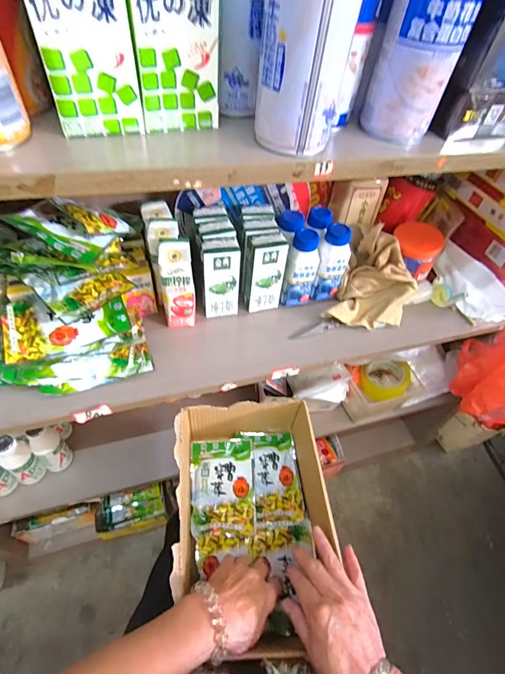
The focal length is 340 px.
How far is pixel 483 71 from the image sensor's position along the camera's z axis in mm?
286

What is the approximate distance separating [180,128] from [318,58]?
4.86 inches

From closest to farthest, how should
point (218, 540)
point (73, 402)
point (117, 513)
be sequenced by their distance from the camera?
point (73, 402)
point (218, 540)
point (117, 513)

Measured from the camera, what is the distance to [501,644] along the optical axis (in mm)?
1010

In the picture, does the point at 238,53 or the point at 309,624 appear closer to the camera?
the point at 238,53

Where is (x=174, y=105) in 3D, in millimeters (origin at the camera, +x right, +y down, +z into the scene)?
(-64, -189, 282)

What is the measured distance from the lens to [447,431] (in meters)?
1.145

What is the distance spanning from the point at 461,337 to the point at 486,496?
92.4cm

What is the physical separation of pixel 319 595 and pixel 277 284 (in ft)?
1.378

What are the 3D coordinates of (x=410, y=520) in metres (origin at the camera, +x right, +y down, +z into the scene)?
(0.491, 0.572, 1.074)

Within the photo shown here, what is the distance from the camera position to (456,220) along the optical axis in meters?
0.637

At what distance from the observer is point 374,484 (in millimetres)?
1171

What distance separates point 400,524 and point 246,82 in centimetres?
120.4

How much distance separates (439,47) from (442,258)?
0.460 metres

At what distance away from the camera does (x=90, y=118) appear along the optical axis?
265 millimetres

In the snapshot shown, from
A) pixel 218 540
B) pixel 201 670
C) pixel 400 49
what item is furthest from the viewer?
pixel 218 540

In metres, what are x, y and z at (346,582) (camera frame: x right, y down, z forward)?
(0.107, 0.278, 0.391)

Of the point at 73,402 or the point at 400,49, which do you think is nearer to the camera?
the point at 400,49

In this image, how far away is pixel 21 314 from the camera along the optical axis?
449 millimetres

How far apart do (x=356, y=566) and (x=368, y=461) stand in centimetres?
83.2

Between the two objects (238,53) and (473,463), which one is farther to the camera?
(473,463)

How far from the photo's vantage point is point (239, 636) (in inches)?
13.98

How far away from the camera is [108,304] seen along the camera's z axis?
0.469 meters
